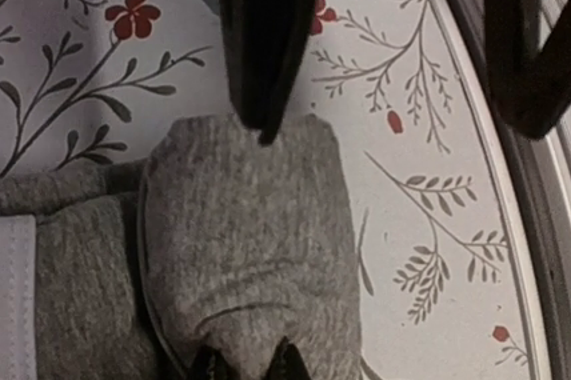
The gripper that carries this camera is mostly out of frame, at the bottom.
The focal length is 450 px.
| the cloth at column 248, row 259 approach depth from the fingertips (millimeters) | 7 |
